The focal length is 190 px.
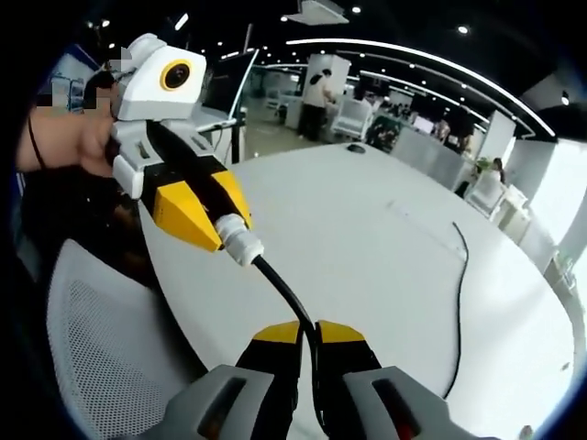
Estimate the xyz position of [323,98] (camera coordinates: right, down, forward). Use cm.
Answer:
(36.3, -225.8, 283.1)

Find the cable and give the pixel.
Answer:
[284, 291]

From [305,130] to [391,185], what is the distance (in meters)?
3.17

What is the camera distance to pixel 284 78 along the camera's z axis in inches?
152.06

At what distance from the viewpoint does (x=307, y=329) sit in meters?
0.11

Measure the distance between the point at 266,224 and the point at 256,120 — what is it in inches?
173.55

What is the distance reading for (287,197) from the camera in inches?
19.34

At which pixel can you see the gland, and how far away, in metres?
(240, 245), 0.104 metres

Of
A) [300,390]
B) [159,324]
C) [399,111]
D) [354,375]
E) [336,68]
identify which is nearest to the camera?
[354,375]

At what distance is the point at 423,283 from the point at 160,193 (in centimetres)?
43.9

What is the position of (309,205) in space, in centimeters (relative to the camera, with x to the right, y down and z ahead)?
(1.7, -5.5, 47.6)

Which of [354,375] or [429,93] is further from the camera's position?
[429,93]

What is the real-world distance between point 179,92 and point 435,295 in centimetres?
50.8

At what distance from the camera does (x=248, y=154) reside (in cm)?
251.7

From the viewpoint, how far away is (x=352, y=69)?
3752mm

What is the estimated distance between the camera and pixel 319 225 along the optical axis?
16.73 inches

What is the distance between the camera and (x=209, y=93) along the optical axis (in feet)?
1.88

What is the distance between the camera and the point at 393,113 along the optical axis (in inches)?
116.21

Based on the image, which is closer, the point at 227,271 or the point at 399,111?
the point at 227,271
